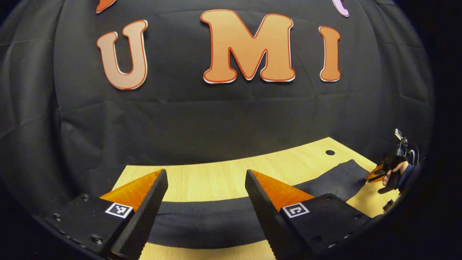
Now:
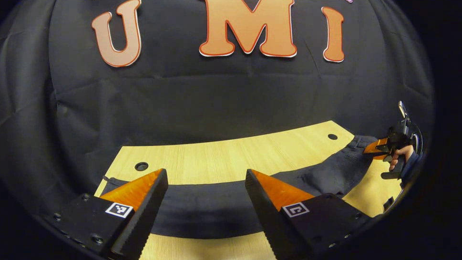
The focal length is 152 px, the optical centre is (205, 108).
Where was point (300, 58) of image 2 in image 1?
[298, 81]
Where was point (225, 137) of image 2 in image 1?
[226, 157]
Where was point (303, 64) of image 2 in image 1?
[301, 86]
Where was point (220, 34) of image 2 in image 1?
[223, 61]
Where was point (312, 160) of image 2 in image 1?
[310, 175]
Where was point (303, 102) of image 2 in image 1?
[301, 122]
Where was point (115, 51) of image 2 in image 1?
[121, 74]
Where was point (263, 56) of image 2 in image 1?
[263, 82]
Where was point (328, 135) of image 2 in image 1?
[326, 151]
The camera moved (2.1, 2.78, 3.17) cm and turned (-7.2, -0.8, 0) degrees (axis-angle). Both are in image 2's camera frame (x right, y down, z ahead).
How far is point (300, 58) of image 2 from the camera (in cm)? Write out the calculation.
Match in image 1: (298, 81)
Lens distortion: too large to triangulate
Depth by eye ~ 50.4 cm
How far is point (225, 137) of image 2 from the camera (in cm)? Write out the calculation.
Match in image 1: (226, 157)
Lens distortion: too large to triangulate
Depth by eye ~ 67.7 cm
